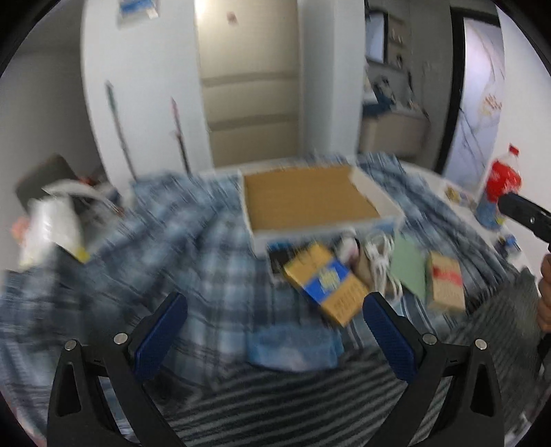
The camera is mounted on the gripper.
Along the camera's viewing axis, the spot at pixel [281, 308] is 0.224 metres out.
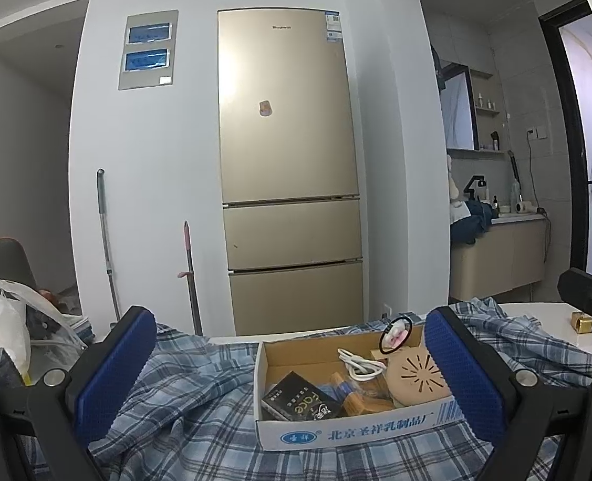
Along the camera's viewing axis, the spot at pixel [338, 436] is 0.256 metres out.
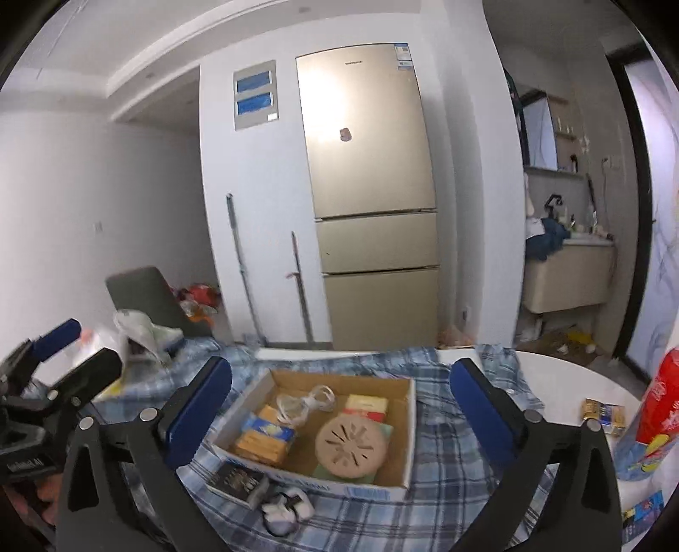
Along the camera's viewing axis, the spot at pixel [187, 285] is 3.038 metres out.
